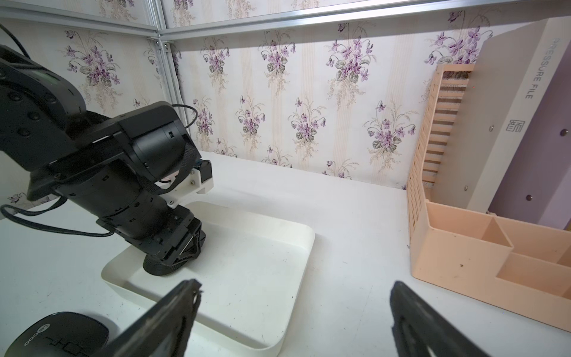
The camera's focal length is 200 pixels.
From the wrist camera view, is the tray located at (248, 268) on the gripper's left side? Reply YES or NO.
YES

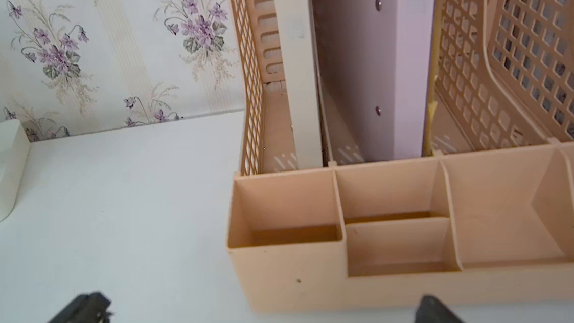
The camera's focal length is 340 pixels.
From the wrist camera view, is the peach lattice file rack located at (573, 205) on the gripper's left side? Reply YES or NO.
NO

